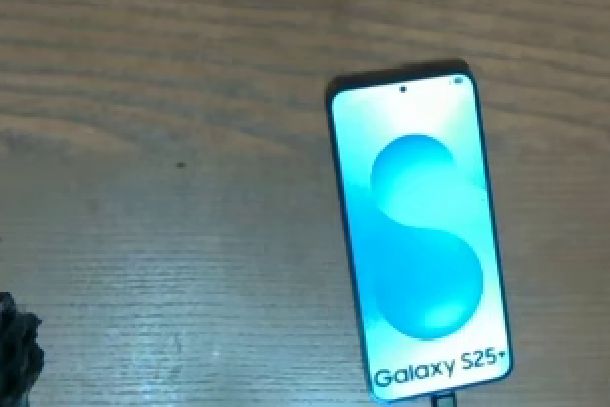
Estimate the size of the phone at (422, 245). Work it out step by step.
Physical size ~ 15.9 cm
Edge pixels: (397, 69), (443, 388)
Apparent size = sqrt((443 - 397)**2 + (388 - 69)**2) = 322 px
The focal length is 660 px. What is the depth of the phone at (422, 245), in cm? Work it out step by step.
Depth = focal length * physical size / apparent size = 660 * 15.9 / 322 = 32.6 cm
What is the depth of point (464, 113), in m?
0.322
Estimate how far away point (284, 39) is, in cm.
31.9
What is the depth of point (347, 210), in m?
0.317
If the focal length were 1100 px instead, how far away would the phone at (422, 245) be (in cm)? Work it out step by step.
Depth = focal length * physical size / apparent size = 1100 * 15.9 / 322 = 54.3 cm
